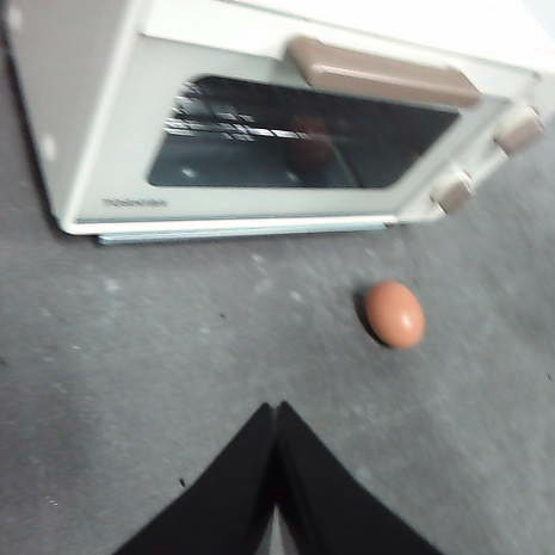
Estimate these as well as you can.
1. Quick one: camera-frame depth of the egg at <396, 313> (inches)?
roughly 17.4 inches
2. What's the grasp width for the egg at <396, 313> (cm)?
roughly 4.8 centimetres
